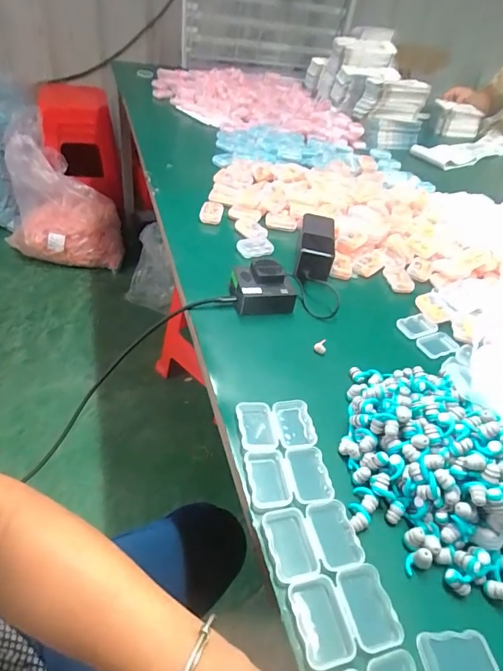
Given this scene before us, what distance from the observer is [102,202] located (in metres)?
1.867

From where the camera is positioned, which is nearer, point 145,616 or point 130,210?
point 145,616

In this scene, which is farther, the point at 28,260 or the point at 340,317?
the point at 28,260

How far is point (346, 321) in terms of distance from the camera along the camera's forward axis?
22.97 inches

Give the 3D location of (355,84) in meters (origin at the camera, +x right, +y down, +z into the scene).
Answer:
(0.277, -0.666, 1.121)

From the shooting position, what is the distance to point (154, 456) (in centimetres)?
125.8

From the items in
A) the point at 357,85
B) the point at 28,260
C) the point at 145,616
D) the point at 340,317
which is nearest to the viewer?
the point at 145,616

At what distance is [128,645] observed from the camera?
246 millimetres

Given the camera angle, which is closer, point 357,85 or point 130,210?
point 357,85

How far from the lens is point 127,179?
2.118 metres

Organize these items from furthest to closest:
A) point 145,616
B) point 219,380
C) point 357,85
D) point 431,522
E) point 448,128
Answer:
point 448,128
point 357,85
point 219,380
point 431,522
point 145,616

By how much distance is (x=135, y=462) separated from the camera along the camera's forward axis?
124.1 cm

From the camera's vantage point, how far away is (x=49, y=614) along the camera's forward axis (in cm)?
26.0

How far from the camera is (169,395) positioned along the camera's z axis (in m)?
1.360

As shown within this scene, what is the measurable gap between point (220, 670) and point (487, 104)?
177.7 centimetres

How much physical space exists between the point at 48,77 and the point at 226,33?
1209mm

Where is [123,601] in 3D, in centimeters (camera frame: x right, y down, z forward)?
(-8.0, 16.7, 26.5)

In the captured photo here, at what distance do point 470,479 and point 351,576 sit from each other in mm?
131

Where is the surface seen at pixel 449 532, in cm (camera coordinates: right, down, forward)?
(16.9, 16.8, 36.1)

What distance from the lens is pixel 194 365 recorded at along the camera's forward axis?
1.331 metres

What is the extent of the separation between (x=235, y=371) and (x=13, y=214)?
1.880 metres

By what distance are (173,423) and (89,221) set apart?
97.3cm

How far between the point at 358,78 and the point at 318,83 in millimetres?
183
